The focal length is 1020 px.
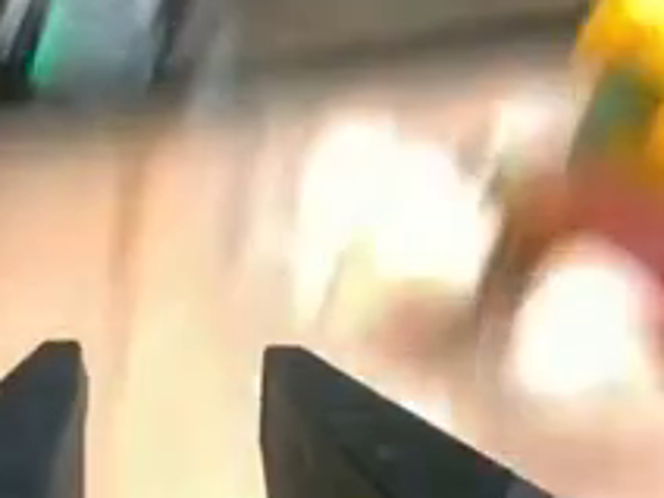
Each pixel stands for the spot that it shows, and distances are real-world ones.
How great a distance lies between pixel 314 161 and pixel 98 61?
10.5cm

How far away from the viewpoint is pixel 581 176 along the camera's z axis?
335 mm

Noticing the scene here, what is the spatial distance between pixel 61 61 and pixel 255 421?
7.53 inches

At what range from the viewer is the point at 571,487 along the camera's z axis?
320 millimetres

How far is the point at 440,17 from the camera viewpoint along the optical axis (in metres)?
0.428

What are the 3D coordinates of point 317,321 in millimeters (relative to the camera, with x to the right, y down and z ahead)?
(-6, 24, 355)

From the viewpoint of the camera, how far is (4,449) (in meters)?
0.077

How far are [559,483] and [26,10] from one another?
29.1cm

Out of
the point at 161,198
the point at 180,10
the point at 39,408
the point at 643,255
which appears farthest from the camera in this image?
the point at 180,10

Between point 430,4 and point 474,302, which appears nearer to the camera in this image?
point 474,302

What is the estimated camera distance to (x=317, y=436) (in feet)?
0.293

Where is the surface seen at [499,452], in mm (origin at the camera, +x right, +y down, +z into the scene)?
(47, 61, 326)

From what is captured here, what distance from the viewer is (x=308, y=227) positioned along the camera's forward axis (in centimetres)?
38.3

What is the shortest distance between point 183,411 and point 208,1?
0.187 meters

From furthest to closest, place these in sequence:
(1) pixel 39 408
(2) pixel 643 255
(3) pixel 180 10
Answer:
(3) pixel 180 10
(2) pixel 643 255
(1) pixel 39 408

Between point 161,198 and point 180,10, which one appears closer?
point 161,198

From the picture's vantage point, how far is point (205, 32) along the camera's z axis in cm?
42.6

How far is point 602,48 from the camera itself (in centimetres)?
34.5

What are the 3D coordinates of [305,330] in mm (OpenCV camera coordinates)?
(-11, 27, 354)

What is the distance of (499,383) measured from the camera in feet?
1.096

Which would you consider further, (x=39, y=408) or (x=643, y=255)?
(x=643, y=255)

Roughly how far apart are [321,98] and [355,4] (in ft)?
0.153

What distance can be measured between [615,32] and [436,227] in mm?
83
